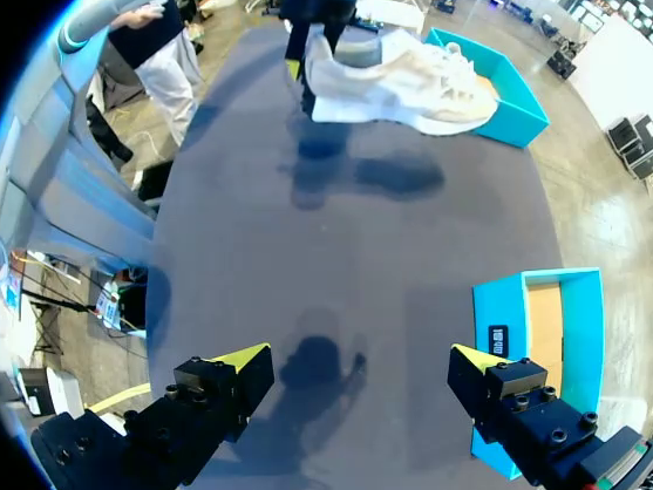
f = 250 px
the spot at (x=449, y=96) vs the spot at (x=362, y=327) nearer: the spot at (x=449, y=96)
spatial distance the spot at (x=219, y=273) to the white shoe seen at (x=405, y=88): 40.5 cm
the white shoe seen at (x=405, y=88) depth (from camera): 24.8 cm
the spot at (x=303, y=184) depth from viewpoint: 46.3 cm
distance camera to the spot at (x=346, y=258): 42.3 cm
